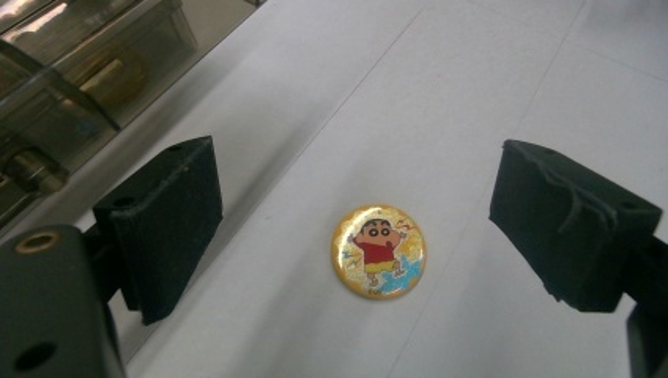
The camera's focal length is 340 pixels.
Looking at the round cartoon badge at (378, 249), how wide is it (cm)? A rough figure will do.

4 cm

